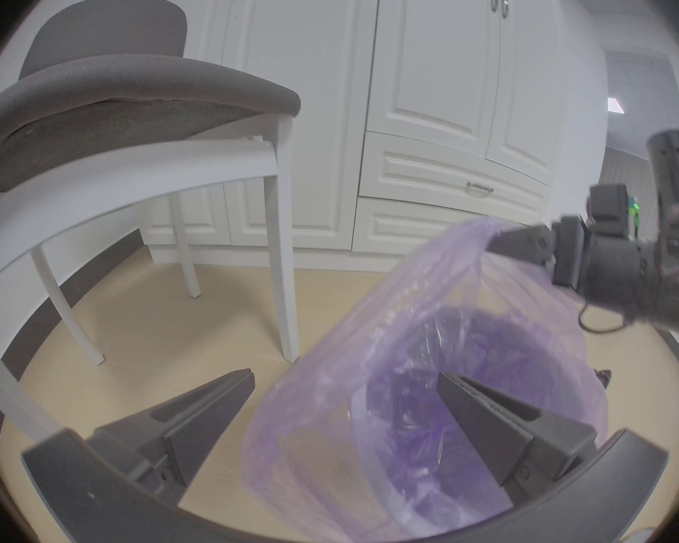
Relative to the camera, point (x=444, y=151) sits at a depth of 19.7 inches.
Along the camera's viewing axis, point (x=205, y=360) is 14.3 inches out.
Along the camera's viewing axis, point (x=377, y=141) is 19.2 inches out.
The scene depth at point (x=497, y=123) is 17.6 inches.
The image puts point (x=217, y=241) at a depth of 24.5 inches.
Point (x=359, y=235) lies at a distance from point (x=175, y=283) of about 25.0 inches.
